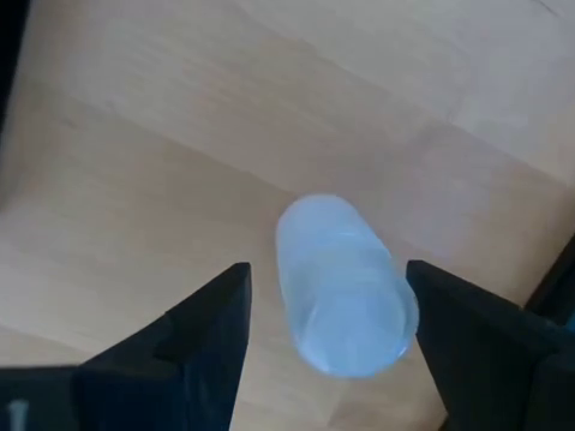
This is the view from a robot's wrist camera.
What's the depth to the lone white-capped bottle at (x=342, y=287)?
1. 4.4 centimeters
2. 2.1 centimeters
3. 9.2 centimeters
3

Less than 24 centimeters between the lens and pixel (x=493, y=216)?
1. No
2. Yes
2

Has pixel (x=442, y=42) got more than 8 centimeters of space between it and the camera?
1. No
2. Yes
2

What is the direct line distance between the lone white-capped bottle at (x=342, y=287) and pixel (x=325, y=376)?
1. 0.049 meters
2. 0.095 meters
2

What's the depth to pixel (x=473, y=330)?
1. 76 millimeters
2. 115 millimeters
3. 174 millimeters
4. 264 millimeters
1

